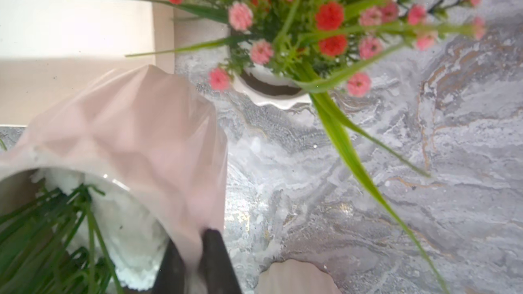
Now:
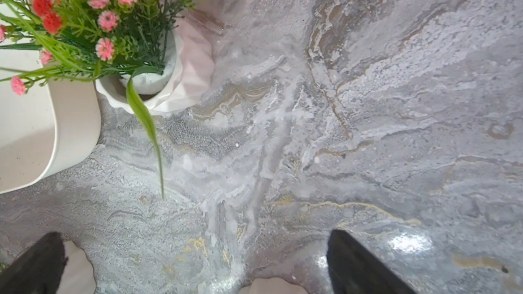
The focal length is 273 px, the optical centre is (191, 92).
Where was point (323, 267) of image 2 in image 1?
[354, 266]
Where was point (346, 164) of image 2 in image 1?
[413, 195]
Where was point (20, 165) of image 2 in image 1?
[57, 87]
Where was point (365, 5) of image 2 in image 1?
[502, 61]
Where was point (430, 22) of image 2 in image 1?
out of view
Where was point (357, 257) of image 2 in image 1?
on the gripper
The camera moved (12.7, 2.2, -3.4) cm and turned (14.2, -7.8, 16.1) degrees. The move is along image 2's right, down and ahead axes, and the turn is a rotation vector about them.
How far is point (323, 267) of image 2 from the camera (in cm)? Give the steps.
Same point in image 1: (354, 266)
Lens distortion: small, but non-square pixels can throw off triangulation
Estimated depth ≈ 23.7 cm
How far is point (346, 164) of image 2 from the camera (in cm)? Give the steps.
Same point in image 1: (413, 195)
Lens distortion: small, but non-square pixels can throw off triangulation
Estimated depth ≈ 23.2 cm
